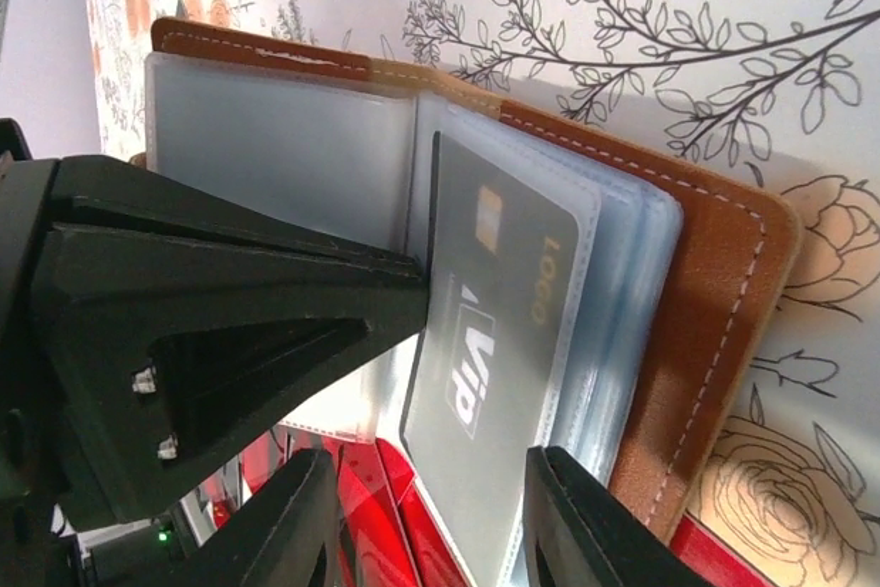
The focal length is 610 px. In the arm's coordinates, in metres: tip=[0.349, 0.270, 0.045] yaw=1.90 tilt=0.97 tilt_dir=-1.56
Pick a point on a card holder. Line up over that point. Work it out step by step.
Card holder: pixel (739, 240)
Where the gripper would land: (538, 441)
Gap right in the image ≈ 0.028 m
Gap up in the image ≈ 0.039 m
Image right, in the arm's axes = (cos(yaw), sin(yaw)) = (cos(1.90), sin(1.90)) = (-0.323, 0.946)
Image up, in the arm's axes = (-sin(yaw), cos(yaw)) = (-0.946, -0.323)
Move = gap right * image right + gap up * image up = 0.028 * (-0.323, 0.946) + 0.039 * (-0.946, -0.323) = (-0.046, 0.014) m
Goal = tip + move = (0.349, 0.270) + (-0.046, 0.014) = (0.303, 0.284) m
Distance to move = sqrt((-0.046)^2 + 0.014^2) = 0.048 m
Lined up to begin with (within 0.02 m)? 0.048 >= 0.02, so no
